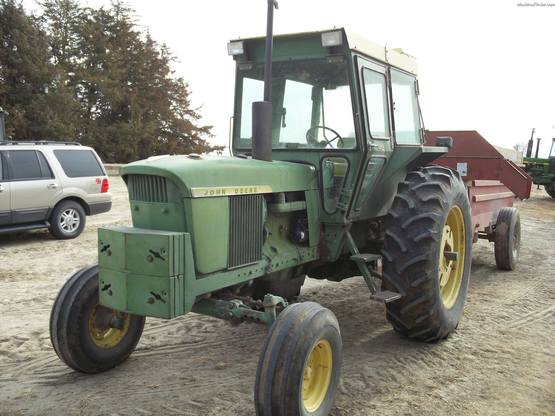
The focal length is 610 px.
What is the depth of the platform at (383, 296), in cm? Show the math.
Endpoints: (370, 298), (401, 294)
Real size ≈ 26.7 cm
Apparent size = √((401 - 370)² + (298 - 294)²) = 31 px
Distance = focal length × real size / apparent size = 610 × 26.7 / 31 = 525.4 cm
